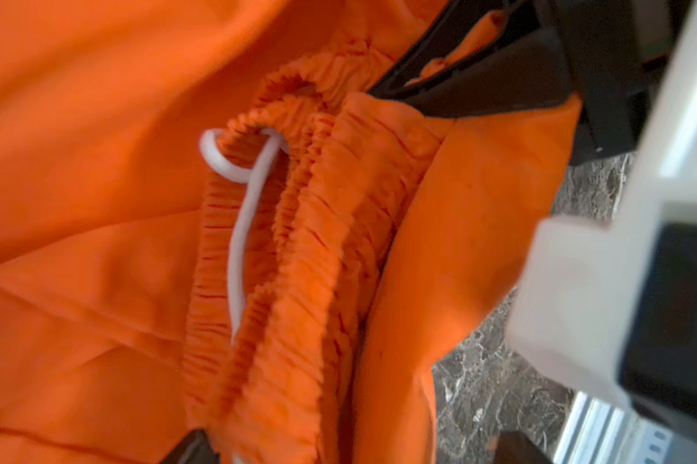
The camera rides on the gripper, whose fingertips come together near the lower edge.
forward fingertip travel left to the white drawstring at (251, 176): 2.8 inches
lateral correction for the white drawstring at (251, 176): left
